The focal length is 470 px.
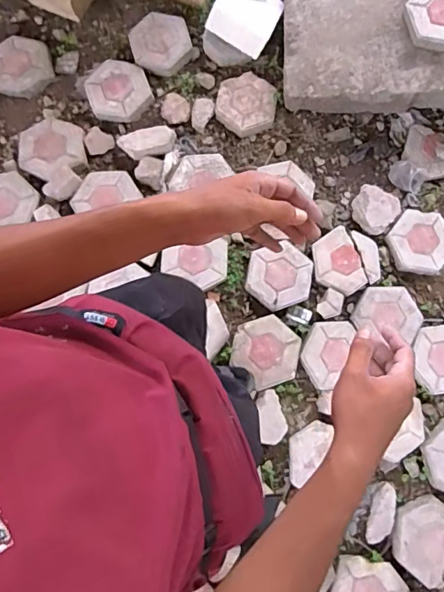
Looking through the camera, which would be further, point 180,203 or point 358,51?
point 358,51

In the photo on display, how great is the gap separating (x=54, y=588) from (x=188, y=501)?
18.6cm

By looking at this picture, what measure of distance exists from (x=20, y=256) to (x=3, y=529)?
24.9 centimetres

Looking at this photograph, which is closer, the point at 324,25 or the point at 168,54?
the point at 324,25

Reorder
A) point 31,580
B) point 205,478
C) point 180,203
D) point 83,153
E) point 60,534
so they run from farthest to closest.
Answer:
point 83,153 > point 205,478 > point 180,203 > point 60,534 > point 31,580

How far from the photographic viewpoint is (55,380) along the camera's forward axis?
0.31m

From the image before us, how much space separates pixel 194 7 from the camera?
1.58 m

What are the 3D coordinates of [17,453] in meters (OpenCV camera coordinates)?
(-0.095, 0.072, 0.250)

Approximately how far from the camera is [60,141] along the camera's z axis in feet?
5.04

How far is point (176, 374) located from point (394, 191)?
1291 mm

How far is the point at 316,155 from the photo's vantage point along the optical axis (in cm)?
155.1

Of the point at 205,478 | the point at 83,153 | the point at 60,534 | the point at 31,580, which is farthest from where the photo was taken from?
the point at 83,153

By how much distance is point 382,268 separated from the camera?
1.49m

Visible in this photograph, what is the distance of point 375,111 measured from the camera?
1.46m

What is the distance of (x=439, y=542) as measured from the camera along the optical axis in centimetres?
135.8

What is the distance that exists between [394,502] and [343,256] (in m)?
0.72

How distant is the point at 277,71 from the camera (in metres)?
1.56

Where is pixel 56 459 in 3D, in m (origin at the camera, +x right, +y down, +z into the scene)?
(-0.084, 0.082, 0.274)

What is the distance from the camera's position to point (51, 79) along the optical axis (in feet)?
5.27

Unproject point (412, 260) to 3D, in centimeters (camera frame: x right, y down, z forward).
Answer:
(60.0, -11.7, 142.2)

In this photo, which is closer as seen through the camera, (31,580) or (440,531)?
(31,580)

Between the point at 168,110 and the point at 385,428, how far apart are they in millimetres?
1398

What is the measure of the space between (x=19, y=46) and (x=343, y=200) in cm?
122.4
